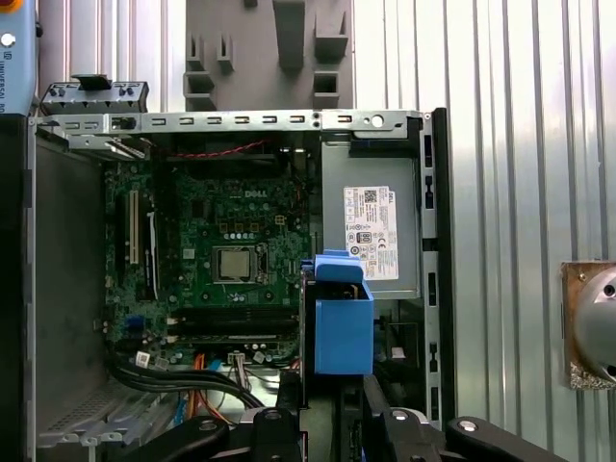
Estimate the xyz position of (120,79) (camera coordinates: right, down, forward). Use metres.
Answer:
(-0.235, -0.197, 0.474)

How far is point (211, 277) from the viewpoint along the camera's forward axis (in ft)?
1.474

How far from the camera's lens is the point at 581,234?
48.0 cm

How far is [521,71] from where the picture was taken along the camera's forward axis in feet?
1.594

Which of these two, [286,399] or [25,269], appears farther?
[25,269]

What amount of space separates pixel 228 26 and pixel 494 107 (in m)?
0.351

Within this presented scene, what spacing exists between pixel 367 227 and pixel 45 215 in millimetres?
290

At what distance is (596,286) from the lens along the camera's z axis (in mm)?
451

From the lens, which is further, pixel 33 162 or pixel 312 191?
pixel 312 191

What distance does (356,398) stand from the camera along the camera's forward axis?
13.1 cm

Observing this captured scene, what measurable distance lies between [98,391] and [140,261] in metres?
0.149

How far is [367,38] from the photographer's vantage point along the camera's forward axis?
1.586 feet

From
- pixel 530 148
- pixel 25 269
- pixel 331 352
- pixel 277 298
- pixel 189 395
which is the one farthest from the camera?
pixel 530 148

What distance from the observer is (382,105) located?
1.579ft

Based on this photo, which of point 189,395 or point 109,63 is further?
point 109,63

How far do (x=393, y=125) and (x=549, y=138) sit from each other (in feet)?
0.995

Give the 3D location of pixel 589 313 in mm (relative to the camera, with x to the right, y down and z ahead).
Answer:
(331, 91, 443)

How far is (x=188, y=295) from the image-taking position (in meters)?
0.448

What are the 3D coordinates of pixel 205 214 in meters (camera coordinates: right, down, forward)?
(-0.122, -0.026, 0.452)

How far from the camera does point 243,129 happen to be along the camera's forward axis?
0.300 metres

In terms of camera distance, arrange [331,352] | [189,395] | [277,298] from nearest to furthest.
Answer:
[331,352]
[189,395]
[277,298]

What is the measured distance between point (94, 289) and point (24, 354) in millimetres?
138

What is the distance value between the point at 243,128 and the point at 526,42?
1.366 ft
